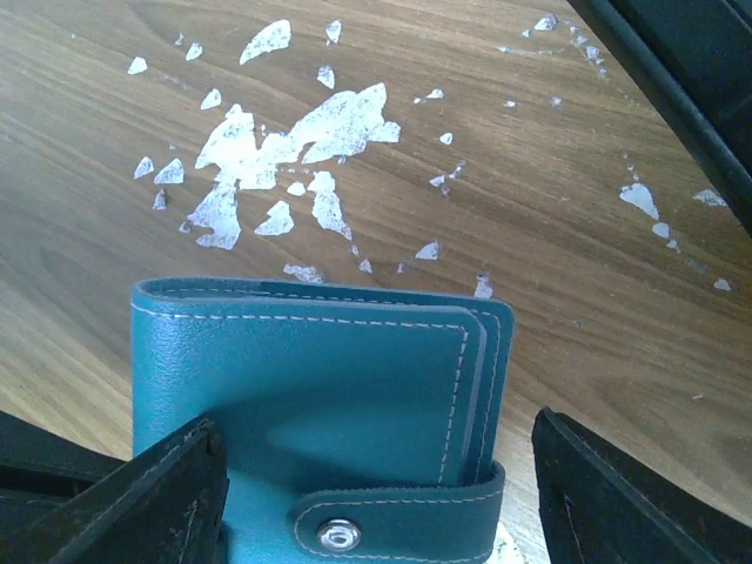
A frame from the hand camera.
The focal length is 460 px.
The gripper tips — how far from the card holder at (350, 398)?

12 millimetres

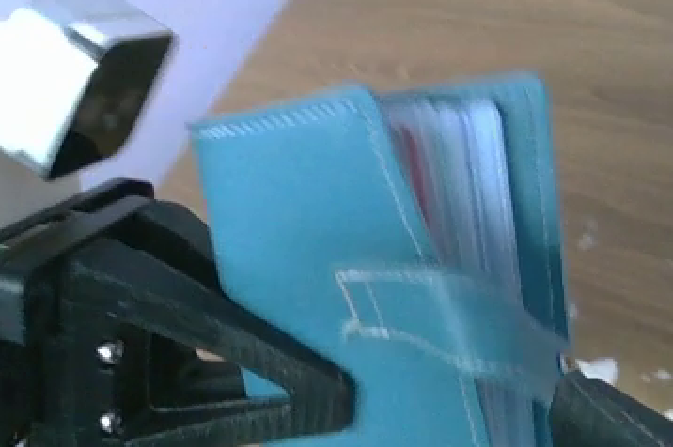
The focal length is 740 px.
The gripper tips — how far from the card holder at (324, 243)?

80 millimetres

